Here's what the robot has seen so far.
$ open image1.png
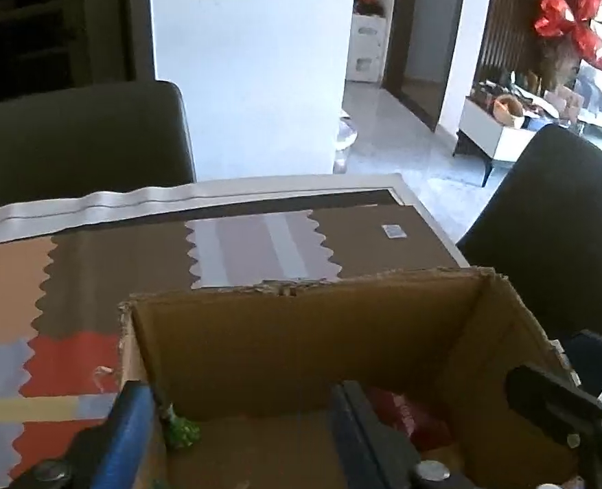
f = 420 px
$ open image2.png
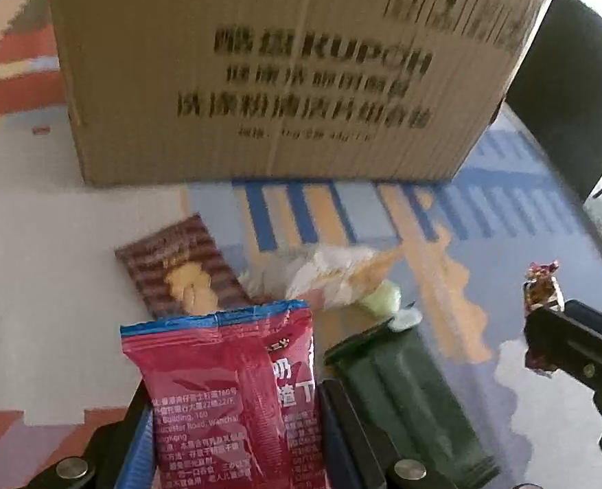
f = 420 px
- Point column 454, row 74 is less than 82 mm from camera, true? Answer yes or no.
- no
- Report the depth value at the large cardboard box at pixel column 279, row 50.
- around 169 mm
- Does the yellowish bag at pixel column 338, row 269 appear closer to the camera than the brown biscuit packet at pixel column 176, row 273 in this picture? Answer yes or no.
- yes
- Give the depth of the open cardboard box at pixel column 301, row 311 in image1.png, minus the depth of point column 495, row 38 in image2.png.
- 57 mm
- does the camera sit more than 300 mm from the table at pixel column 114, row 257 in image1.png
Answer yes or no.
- yes
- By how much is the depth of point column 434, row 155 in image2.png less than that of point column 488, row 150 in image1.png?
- 1888 mm
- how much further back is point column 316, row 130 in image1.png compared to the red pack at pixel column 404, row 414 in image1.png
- around 1135 mm
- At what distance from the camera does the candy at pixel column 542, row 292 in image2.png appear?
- around 164 mm
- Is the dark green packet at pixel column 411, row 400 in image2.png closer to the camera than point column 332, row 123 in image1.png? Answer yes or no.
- yes
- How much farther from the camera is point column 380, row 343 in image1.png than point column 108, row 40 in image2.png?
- 130 mm
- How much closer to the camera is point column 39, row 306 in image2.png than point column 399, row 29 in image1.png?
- 2911 mm
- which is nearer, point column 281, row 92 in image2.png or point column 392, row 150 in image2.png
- point column 281, row 92 in image2.png
